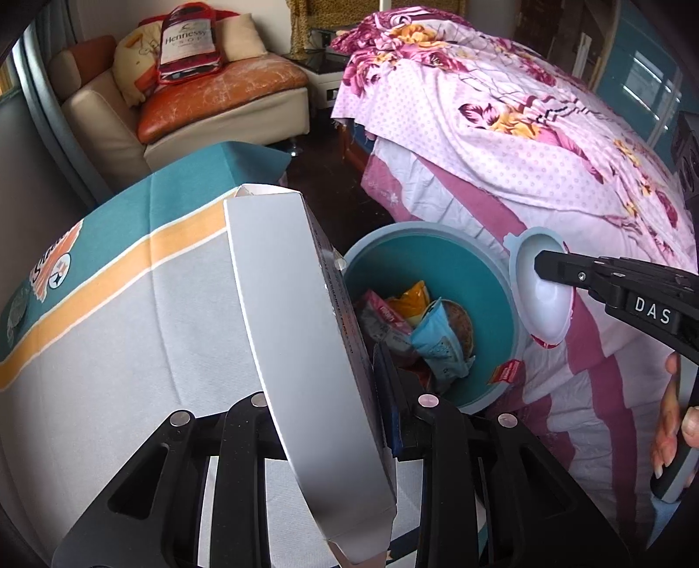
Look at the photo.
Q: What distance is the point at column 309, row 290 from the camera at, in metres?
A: roughly 0.071 m
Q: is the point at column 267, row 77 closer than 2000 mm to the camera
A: yes
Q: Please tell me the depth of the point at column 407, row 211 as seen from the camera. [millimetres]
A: roughly 530 mm
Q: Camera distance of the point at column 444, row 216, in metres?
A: roughly 0.456 m
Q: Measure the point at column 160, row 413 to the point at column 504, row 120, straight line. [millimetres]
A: roughly 510 mm
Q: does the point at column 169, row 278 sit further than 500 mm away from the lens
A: no
